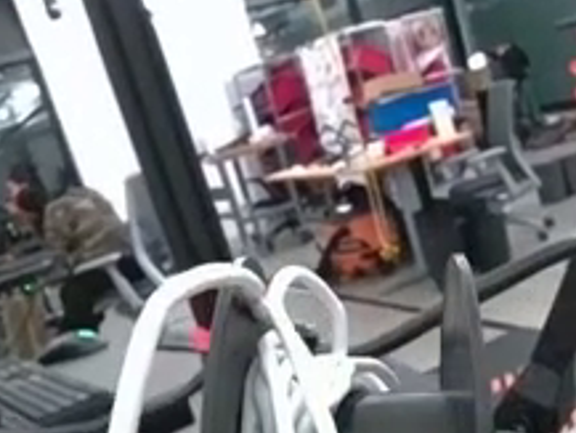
Q: How much distance separates the camera from the point at [516, 232] in feet?
A: 16.5ft.
Q: camera to the point at [264, 391] distance pls
I need it in feet.
A: 0.4ft.
Q: Say which is nearer to the lens: the point at [88, 391] or the point at [208, 240].
A: The point at [208, 240].
Q: How far back from the lens is the point at [503, 150] in feet?
A: 16.8ft.
Q: Camera distance of the point at [487, 213] in feet?
A: 15.4ft.
Q: How far from the camera would you say the point at [372, 306] is in feet?
A: 15.4ft.
